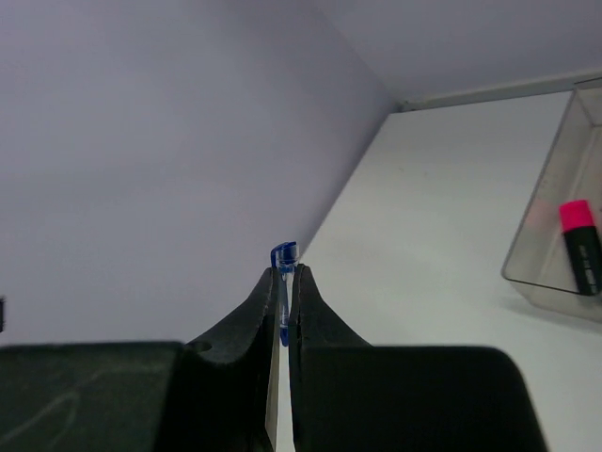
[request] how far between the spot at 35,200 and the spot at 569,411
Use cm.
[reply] They're about 64.7 cm apart.
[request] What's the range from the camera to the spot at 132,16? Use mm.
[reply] Roughly 523 mm.
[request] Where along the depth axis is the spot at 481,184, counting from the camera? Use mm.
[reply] Roughly 481 mm from the viewpoint.
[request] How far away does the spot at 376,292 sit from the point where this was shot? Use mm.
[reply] Maybe 512 mm.
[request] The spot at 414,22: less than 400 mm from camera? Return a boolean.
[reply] false
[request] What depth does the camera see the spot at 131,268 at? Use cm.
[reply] 58.4 cm.
